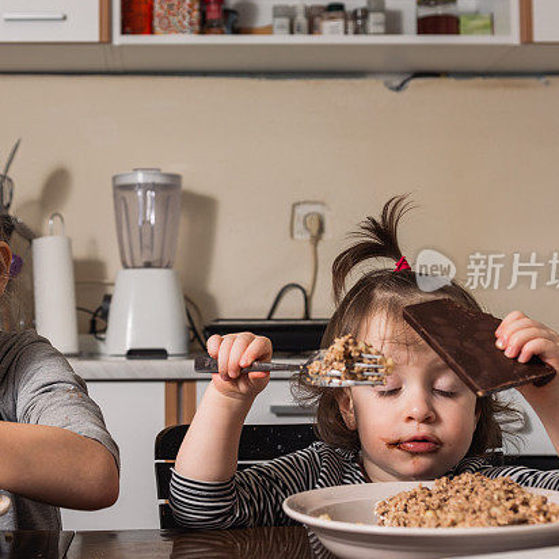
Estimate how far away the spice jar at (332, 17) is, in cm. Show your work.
Edges: (332, 2), (332, 35)
Physical size: about 8.4 cm
Apparent size = 35 - 2 = 33 px
Focal length: about 920 px
Distance from the camera = focal length * physical size / apparent size = 920 * 8.4 / 33 = 234.2 cm
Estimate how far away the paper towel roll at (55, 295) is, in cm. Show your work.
Edges: (52, 235), (60, 352)
Physical size: about 28.3 cm
Apparent size = sqrt((60 - 52)^2 + (352 - 235)^2) = 117 px
Distance from the camera = focal length * physical size / apparent size = 920 * 28.3 / 117 = 222.5 cm
